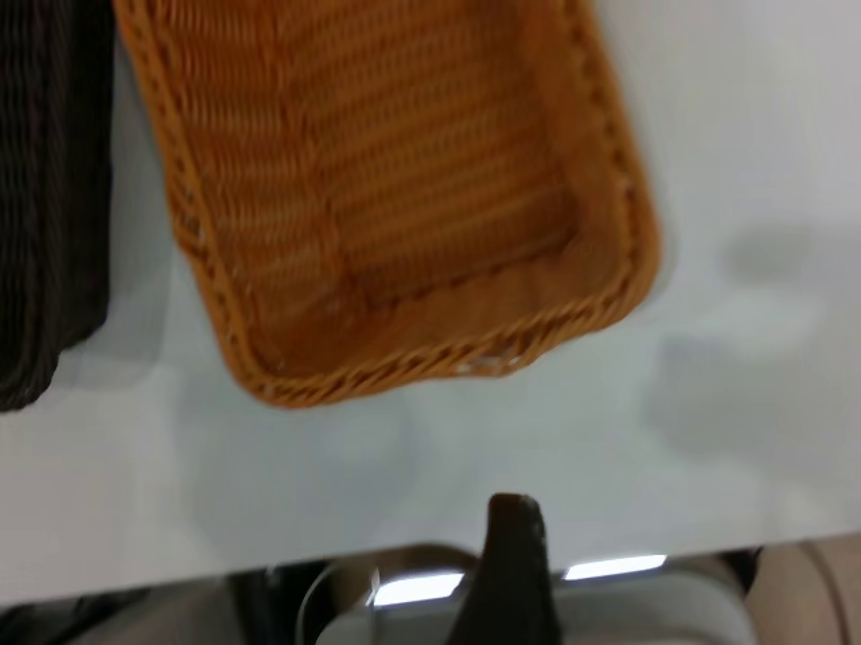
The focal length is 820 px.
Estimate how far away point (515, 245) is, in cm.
42.0
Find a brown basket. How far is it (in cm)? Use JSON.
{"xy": [405, 176], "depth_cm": 43.6}
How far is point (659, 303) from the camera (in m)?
0.402
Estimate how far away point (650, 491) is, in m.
0.411
